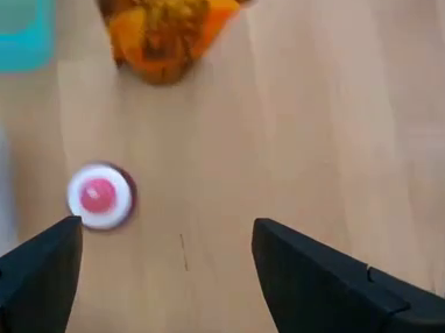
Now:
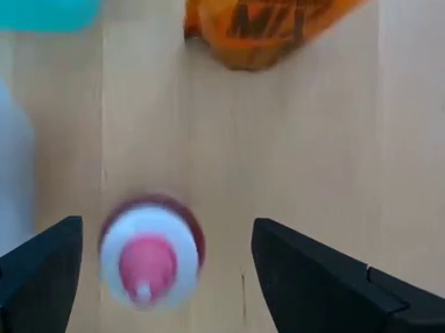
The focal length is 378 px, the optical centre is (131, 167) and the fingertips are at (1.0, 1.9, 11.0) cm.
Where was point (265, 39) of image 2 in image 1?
[168, 60]
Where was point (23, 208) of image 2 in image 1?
[10, 201]
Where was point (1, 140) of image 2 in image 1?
out of view
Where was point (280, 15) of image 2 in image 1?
[173, 43]
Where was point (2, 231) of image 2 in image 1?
out of view
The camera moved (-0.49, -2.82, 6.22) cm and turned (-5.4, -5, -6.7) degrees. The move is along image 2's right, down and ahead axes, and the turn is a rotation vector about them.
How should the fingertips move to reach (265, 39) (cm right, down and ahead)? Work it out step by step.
In image 1: (168, 60)
Lens distortion: small
With the camera's turn undone = (168, 60) rotated by (5.4, 5, 6.7) degrees = (218, 26)
Shift in x = 218 - 265 = -47 px
Pixels from centre = 218 - 131 = 87 px
Depth = (focal length * move right - pixels from centre * move ahead) / shift = (378 * (-0.49) - 87 * 6.22) / (-47) = (-185.22 - 541.14) / (-47) = -726.36 / (-47) = 15.5 cm
Right of the camera = (x - centre x) * depth / focal length = (265 - 131) * 15.5 / 378 = 5.5 cm
Down from the camera = (y - centre y) * depth / focal length = (39 - 167) * 15.5 / 378 = -5.2 cm
From the fingertips = (right, down, depth) - fingertips = (5.5, -5.2, 15.5) - (1.0, 1.9, 11.0) = (4.5, -7.1, 4.5) cm
Between the fingers? no
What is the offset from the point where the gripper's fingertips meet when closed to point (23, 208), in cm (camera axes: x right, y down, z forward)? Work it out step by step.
In image 1: (10, 201)
Lens distortion: small
With the camera's turn undone = (10, 201) rotated by (5.4, 5, 6.7) degrees = (45, 153)
Shift in y = 153 - 208 = -55 px
Pixels from centre = 153 - 167 = -14 px
Depth = (focal length * move down - pixels from centre * move ahead) / shift = (378 * (-2.82) - (-14) * 6.22) / (-55) = (-1065.96 - (-87.08)) / (-55) = -978.88 / (-55) = 17.8 cm
Right of the camera = (x - centre x) * depth / focal length = (23 - 131) * 17.8 / 378 = -5.1 cm
Down from the camera = (y - centre y) * depth / focal length = (208 - 167) * 17.8 / 378 = 1.9 cm
From the fingertips = (right, down, depth) - fingertips = (-5.1, 1.9, 17.8) - (1.0, 1.9, 11.0) = (-6.1, 0.0, 6.8) cm
Between the fingers? no
